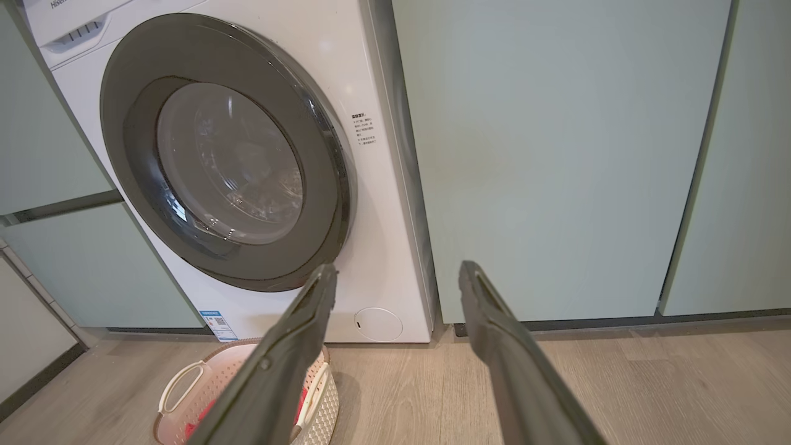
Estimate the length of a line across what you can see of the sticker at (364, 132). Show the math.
Actual span ≈ 4.7 cm
Endpoints: (361, 113), (367, 144)
Span in pixels = √((367 − 361)² + (144 − 113)²) = 32 px
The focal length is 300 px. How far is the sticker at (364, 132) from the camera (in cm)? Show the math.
Distance from the camera = focal length × actual span / span in pixels = 300 × 4.7 / 32 = 44.1 cm
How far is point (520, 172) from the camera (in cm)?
47.5
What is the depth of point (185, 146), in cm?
56.4
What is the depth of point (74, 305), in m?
0.885
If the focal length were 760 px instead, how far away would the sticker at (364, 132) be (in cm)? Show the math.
Distance from the camera = focal length × actual span / span in pixels = 760 × 4.7 / 32 = 111.6 cm
